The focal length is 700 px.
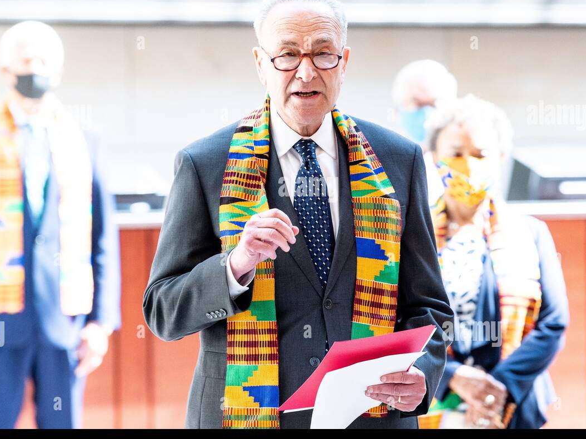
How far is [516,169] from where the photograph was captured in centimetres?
431

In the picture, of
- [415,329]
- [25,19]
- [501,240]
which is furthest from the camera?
[25,19]

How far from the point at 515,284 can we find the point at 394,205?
1625 millimetres

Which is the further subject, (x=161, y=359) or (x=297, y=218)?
(x=161, y=359)

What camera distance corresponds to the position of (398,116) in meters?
3.70

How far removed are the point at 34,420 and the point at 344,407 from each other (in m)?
2.28

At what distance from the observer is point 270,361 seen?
1704mm

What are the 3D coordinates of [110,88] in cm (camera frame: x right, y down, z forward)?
(-124, -89, 478)

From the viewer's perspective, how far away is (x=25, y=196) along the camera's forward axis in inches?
131

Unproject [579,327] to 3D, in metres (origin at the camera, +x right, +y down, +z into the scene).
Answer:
(1.49, 0.56, 3.63)

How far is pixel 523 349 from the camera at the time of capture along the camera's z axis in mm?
3198

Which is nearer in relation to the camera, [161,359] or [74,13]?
[161,359]

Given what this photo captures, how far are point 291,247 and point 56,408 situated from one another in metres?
2.15

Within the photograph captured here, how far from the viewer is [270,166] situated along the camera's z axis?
177cm

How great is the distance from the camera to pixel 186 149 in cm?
174

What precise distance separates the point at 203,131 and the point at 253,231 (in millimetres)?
3605

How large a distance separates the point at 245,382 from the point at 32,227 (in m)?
2.00

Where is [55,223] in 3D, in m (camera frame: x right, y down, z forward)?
(-1.12, 0.02, 3.33)

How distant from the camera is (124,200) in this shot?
3693 mm

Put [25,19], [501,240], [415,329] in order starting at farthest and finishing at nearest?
[25,19]
[501,240]
[415,329]

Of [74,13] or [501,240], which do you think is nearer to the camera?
[501,240]

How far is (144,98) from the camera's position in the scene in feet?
15.8
